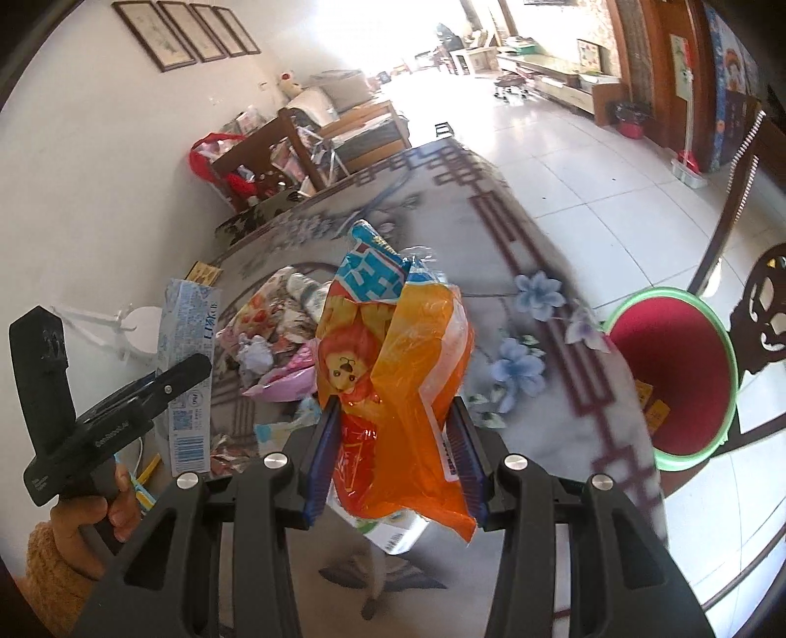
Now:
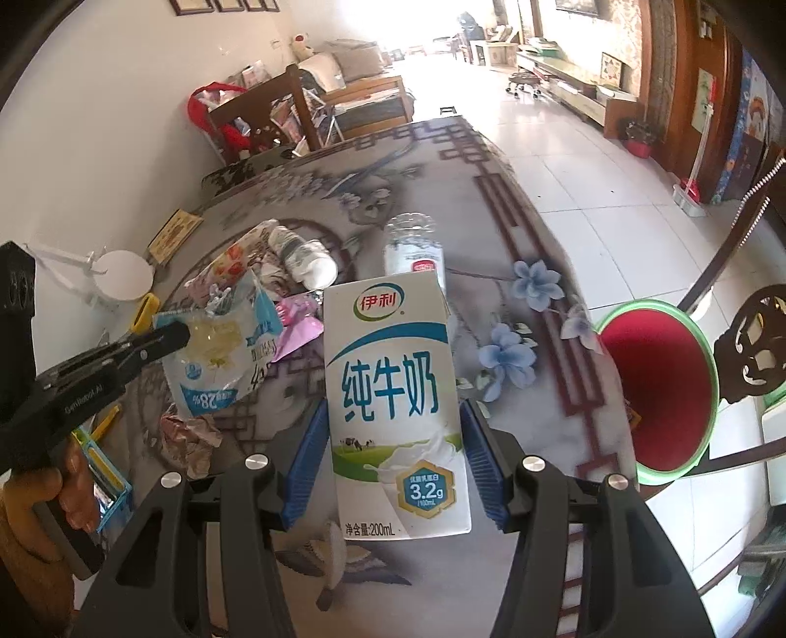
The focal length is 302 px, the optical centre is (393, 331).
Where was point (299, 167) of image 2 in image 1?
[306, 210]
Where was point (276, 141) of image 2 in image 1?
[281, 184]
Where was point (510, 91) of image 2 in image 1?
[498, 96]
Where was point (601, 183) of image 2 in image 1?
[601, 173]
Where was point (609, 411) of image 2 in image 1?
[620, 406]
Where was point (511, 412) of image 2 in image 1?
[525, 419]
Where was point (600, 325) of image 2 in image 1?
[609, 321]
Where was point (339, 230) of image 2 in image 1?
hidden
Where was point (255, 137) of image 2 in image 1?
[260, 182]
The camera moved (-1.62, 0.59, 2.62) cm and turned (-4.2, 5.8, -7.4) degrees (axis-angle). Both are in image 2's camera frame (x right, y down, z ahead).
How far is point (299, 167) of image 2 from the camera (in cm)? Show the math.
Match in image 1: (306, 210)
Lens distortion: too large to triangulate
Estimated depth ≈ 57.1 cm
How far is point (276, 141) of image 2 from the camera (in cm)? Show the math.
Match in image 1: (281, 184)
Lens distortion: too large to triangulate
Estimated depth ≈ 87.6 cm
